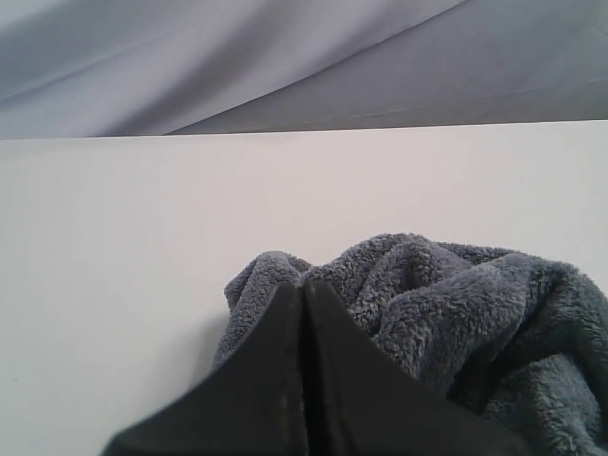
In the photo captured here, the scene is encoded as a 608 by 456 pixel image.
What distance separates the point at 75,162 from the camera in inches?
24.98

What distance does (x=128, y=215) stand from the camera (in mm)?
525

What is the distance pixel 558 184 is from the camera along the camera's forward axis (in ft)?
1.754

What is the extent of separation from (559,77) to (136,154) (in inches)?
36.16

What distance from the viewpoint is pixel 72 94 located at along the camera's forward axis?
1071mm

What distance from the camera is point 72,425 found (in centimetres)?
32.1

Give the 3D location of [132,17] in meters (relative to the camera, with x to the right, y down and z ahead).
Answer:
(-0.349, -0.429, 0.990)

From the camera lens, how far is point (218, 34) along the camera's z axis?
3.305 feet

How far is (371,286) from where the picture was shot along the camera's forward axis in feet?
0.870

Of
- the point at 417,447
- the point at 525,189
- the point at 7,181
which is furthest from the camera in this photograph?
the point at 7,181

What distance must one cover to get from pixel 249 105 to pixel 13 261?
0.733 m

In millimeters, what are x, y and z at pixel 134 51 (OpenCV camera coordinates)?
(-357, -372, 1027)

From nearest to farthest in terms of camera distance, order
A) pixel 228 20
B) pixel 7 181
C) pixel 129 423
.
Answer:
pixel 129 423
pixel 7 181
pixel 228 20

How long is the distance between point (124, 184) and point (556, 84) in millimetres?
954

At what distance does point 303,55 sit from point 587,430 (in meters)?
0.968

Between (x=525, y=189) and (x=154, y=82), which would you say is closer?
(x=525, y=189)

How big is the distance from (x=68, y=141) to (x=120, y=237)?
0.279 meters

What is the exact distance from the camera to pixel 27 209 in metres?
0.544

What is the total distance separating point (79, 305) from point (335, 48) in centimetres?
81.7

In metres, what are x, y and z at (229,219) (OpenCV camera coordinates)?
(-0.077, -0.009, 0.508)

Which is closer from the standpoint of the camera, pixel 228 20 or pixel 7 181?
pixel 7 181

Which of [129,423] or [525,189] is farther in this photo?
[525,189]

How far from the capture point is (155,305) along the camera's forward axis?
0.408 meters
